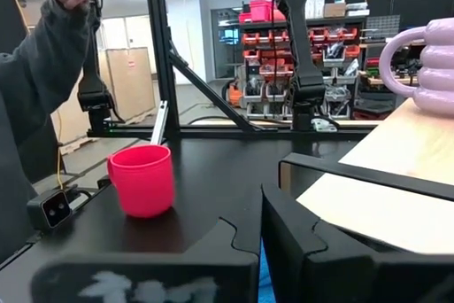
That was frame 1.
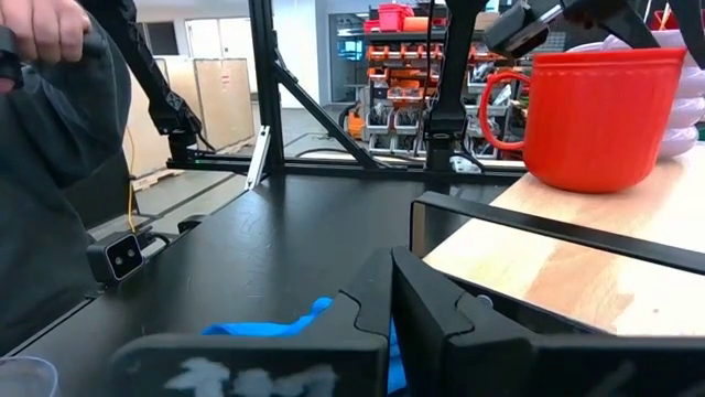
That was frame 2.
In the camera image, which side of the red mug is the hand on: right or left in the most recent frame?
left
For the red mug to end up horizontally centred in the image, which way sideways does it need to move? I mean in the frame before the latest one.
right
